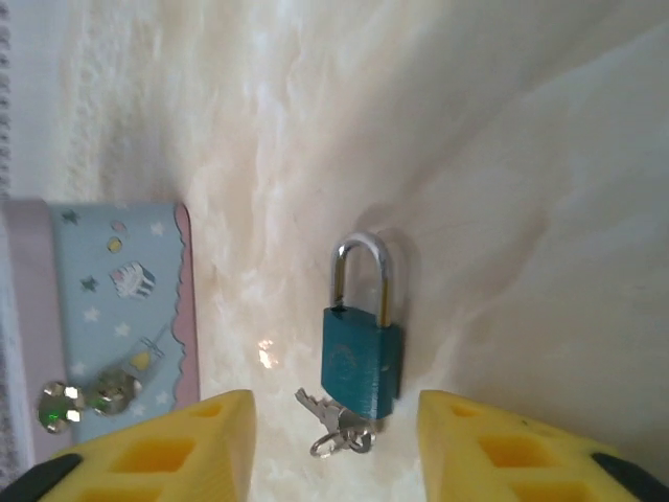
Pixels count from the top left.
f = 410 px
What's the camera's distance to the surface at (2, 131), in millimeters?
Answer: 513 millimeters.
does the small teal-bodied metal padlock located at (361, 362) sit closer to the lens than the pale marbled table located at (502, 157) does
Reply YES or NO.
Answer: NO.
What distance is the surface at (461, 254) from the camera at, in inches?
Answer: 3.7 inches.
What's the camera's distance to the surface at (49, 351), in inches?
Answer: 6.7 inches.
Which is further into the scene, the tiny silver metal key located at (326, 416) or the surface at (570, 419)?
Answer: The tiny silver metal key located at (326, 416).
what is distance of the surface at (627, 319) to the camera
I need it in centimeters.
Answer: 7.1 centimeters.
